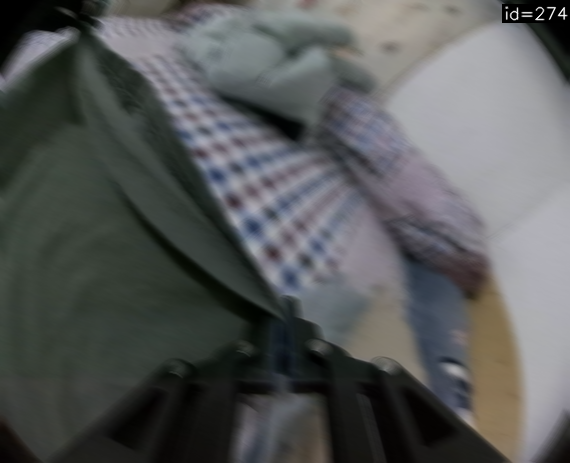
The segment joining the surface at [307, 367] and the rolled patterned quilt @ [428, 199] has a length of 0.759 metres.
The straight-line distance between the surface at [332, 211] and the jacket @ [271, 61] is 0.382 metres.
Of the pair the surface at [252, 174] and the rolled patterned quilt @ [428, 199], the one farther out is the rolled patterned quilt @ [428, 199].
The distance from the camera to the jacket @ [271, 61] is 0.345 metres.
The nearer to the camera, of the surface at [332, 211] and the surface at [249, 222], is the surface at [249, 222].
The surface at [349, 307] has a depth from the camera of 0.304 metres.
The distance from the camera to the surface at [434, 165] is 0.881 metres.
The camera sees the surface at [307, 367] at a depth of 0.072 metres.
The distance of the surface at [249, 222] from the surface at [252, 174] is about 0.099 metres.
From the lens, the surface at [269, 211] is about 0.361 metres away.
